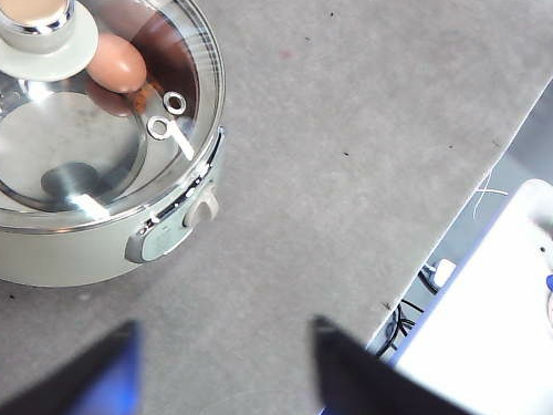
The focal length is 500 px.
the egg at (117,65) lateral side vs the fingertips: Left.
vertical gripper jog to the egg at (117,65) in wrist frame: 5.5 centimeters up.
